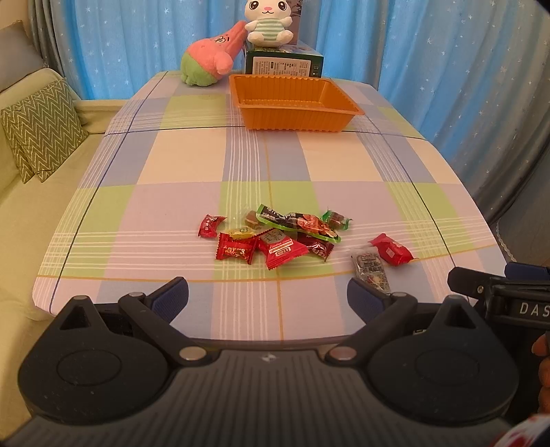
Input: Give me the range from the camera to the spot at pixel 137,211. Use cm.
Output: 35.3 cm
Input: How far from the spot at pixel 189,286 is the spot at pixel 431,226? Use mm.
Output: 399 mm
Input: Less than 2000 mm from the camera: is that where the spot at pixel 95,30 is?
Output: Yes
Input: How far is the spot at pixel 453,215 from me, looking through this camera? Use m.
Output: 0.410 m
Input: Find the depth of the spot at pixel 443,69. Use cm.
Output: 71.1 cm
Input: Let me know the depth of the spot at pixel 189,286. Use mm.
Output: 288 mm
